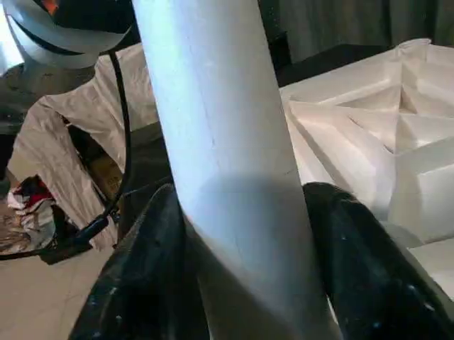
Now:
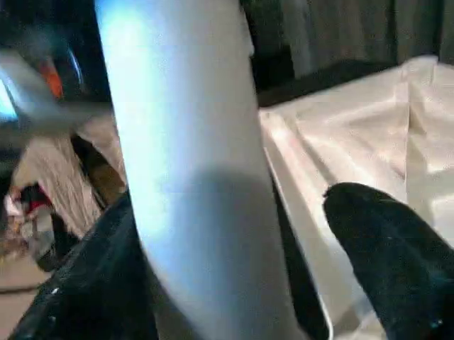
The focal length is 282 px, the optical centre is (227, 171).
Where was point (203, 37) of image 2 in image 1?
out of view
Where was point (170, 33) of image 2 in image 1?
out of view
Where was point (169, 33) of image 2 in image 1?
out of view
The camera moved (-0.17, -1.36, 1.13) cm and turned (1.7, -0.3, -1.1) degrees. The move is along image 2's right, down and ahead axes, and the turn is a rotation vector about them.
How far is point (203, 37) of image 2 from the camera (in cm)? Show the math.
In image 1: out of view, so can't triangulate
Depth ≈ 7.2 cm
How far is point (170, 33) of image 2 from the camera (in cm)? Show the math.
In image 1: out of view, so can't triangulate
Depth ≈ 7.2 cm
